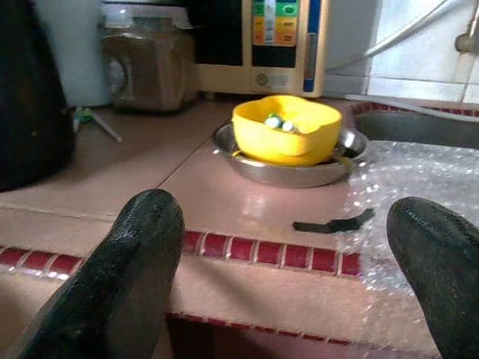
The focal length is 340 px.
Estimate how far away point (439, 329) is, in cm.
8.0
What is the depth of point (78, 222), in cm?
25.9
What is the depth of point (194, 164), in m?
0.35
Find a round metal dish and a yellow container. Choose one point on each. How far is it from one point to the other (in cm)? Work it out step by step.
Round metal dish: pixel (352, 145), depth ≈ 36.0 cm
Yellow container: pixel (266, 147), depth ≈ 29.3 cm
Offset in the image plane ≈ 9.1 cm
Depth offset = 36.0 − 29.3 = 6.7 cm
Total distance = √(offset in the image plane² + depth offset²) = √(9.1² + 6.7²) = 11.3 cm
